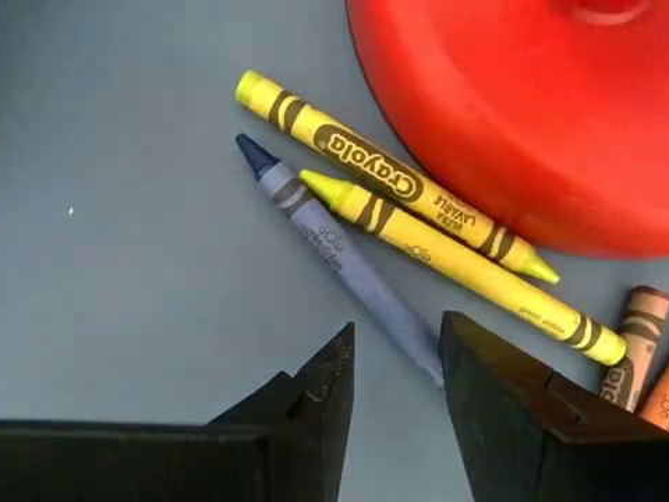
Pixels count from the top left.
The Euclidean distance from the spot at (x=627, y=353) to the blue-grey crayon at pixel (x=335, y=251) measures 7.7 centimetres.
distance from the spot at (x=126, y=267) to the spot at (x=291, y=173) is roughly 4.5 centimetres
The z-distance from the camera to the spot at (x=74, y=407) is 10.7 centimetres.
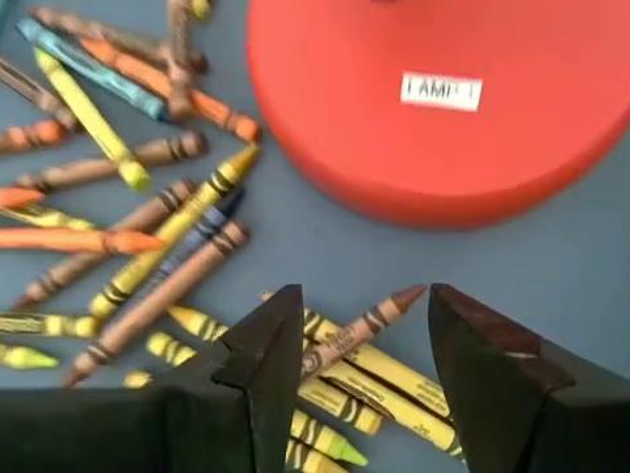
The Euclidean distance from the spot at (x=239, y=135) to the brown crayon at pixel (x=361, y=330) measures 9.0 centimetres.
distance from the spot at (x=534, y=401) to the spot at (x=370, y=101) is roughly 10.8 centimetres
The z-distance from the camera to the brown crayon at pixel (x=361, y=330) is 15.3 centimetres.
